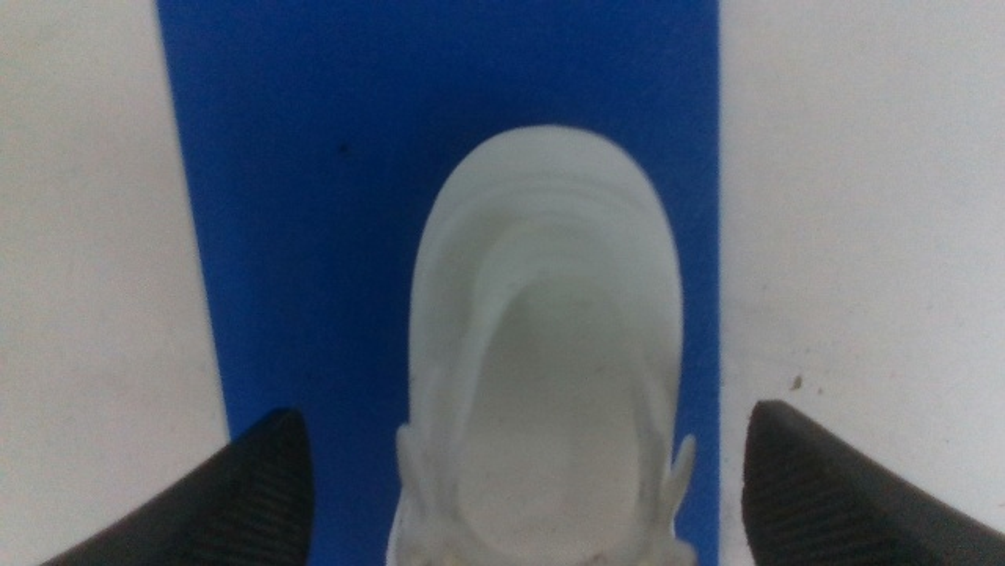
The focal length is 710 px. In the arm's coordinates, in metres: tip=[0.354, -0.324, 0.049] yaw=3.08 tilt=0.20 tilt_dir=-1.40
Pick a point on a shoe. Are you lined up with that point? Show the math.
Shoe: at (540, 362)
Going straight down, the gripper lands at: (533, 431)
Gap right in the image ≈ 0.002 m
Gap up in the image ≈ 0.013 m
Image right, in the arm's axes = (cos(yaw), sin(yaw)) = (cos(3.08), sin(3.08)) = (-0.998, 0.062)
Image up, in the arm's axes = (-sin(yaw), cos(yaw)) = (-0.062, -0.998)
Move = gap right × image right + gap up × image up = 0.002 × (-0.998, 0.062) + 0.013 × (-0.062, -0.998) = (-0.003, -0.013) m
Goal = tip + move = (0.354, -0.324) + (-0.003, -0.013) = (0.351, -0.337) m
Length of the move = √((-0.003)² + (-0.013)²) = 0.013 m
Lined up (within 0.02 m)? 0.013 < 0.02, so yes
